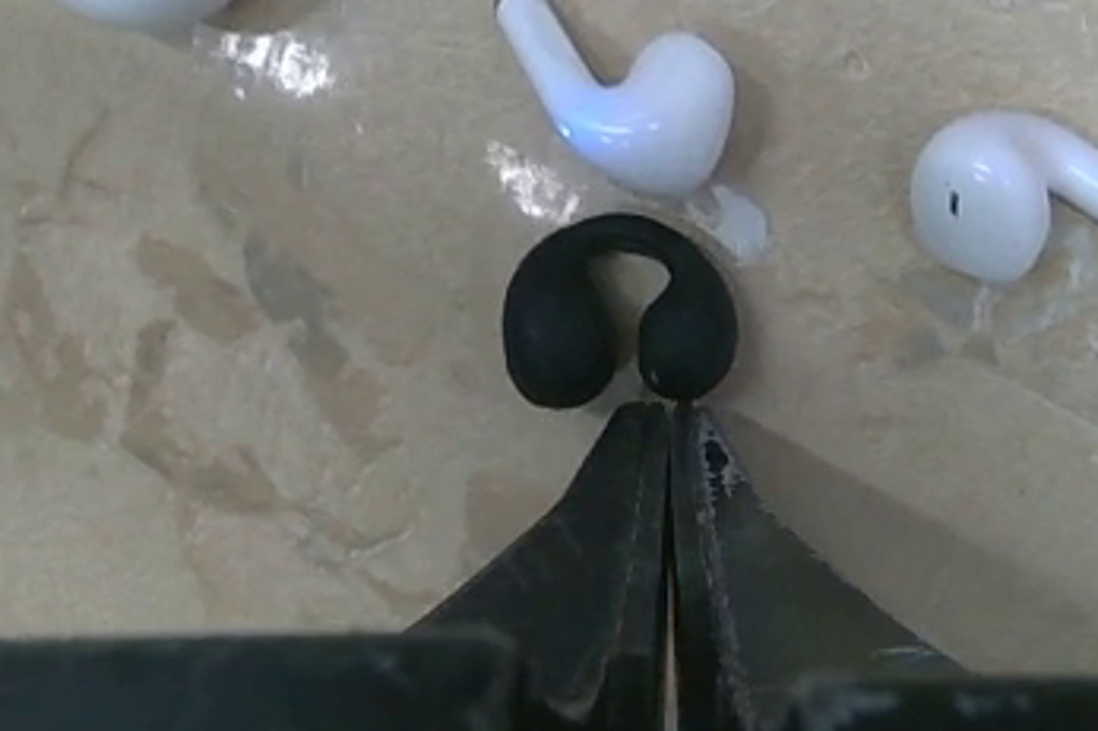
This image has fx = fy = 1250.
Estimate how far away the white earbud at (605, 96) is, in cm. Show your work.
True size ≈ 2.4 cm
Opposite edges: (526, 73), (729, 132)
Size in the image = √((729 − 526)² + (132 − 73)²) = 211 px
Distance = focal length × true size / size in the image = 1250 × 2.4 / 211 = 14.2 cm
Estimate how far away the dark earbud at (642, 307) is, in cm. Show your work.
True size ≈ 2.7 cm
Opposite edges: (505, 315), (733, 303)
Size in the image = √((733 − 505)² + (315 − 303)²) = 228 px
Distance = focal length × true size / size in the image = 1250 × 2.7 / 228 = 14.8 cm
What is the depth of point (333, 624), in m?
0.168
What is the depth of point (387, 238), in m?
0.157
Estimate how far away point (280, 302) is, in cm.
16.2
